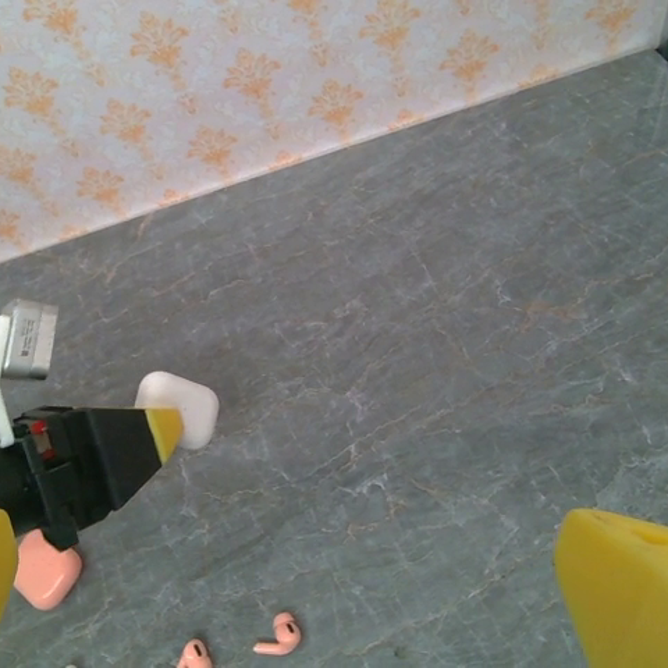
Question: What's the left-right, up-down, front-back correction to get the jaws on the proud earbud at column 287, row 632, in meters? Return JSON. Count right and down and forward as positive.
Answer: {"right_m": 0.003, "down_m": 0.245, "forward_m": 0.152}

